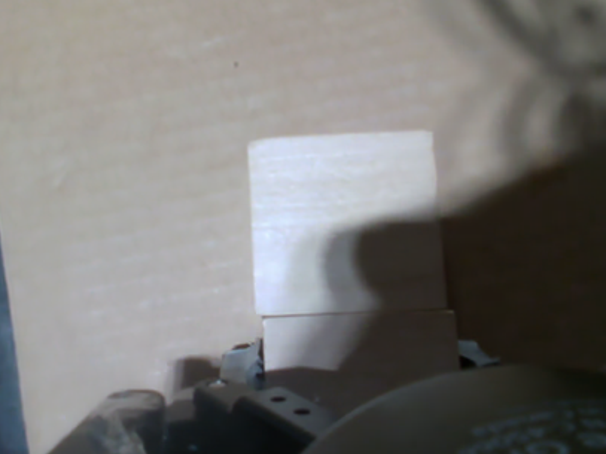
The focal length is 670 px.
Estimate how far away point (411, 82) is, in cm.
23.3
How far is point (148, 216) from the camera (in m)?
0.234
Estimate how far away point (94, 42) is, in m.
0.243
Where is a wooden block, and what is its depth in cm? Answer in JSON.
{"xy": [347, 244], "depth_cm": 17.6}
